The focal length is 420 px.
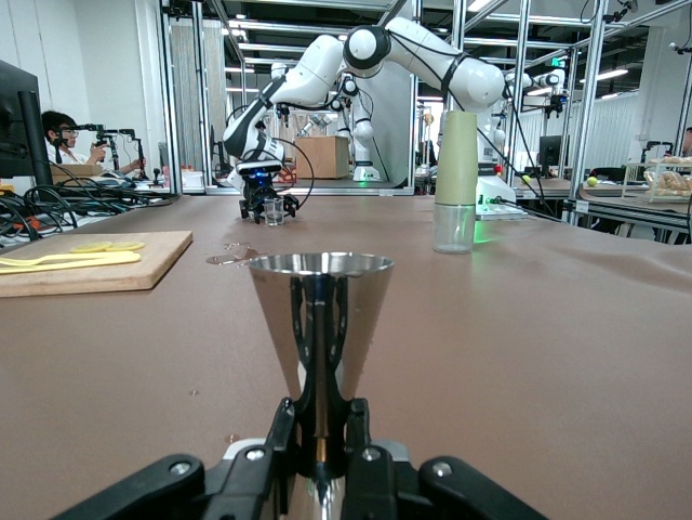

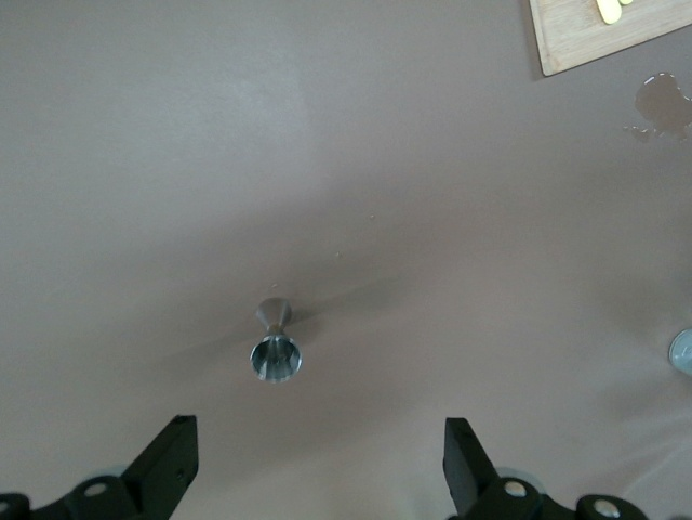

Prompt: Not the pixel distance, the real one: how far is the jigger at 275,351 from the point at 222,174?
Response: The segment joining the jigger at 275,351 and the point at 222,174 has a length of 19.8 centimetres.

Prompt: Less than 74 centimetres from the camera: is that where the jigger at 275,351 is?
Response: yes

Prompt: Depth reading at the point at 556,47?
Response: From the viewpoint of this photo, the point at 556,47 is 46.7 centimetres away.

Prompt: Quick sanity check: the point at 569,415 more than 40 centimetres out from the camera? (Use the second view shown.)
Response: yes

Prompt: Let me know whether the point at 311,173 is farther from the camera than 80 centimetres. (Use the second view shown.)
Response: no

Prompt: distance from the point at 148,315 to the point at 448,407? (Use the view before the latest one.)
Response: The distance separating the point at 148,315 and the point at 448,407 is roughly 31.0 centimetres.

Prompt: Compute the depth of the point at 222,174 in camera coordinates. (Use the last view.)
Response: Judging by eye, the point at 222,174 is 44.9 centimetres from the camera.

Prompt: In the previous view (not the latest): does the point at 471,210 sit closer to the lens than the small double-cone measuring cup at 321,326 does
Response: no

